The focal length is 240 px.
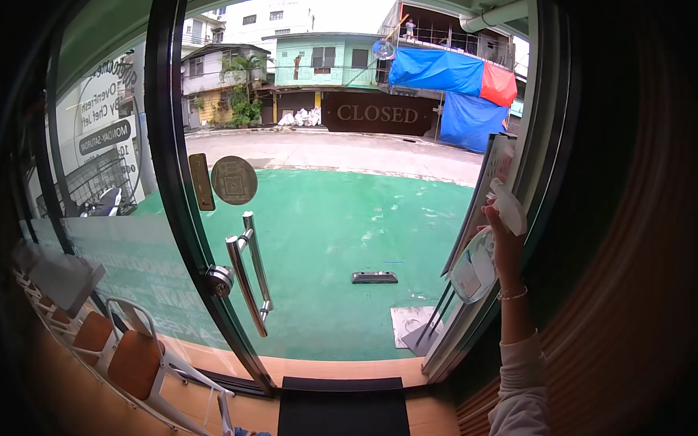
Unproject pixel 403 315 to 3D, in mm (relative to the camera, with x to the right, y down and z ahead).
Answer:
(487, 873, 1982)

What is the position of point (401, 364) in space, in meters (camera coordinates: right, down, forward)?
(0.364, 1.018, 1.413)

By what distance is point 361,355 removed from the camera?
5.151 ft

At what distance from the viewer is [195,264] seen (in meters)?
0.583

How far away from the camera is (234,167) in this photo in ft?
1.609

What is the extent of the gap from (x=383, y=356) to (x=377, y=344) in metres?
0.132

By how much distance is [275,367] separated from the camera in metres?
1.301

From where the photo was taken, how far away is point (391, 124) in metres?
0.436

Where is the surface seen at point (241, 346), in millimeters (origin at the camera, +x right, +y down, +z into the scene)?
(-467, 540, 840)

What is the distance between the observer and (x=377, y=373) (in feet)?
4.543

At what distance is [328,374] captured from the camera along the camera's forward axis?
1.350 meters

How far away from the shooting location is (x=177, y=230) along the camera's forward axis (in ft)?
1.695

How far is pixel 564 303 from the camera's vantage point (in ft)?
1.709

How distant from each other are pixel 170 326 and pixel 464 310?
1.501 metres
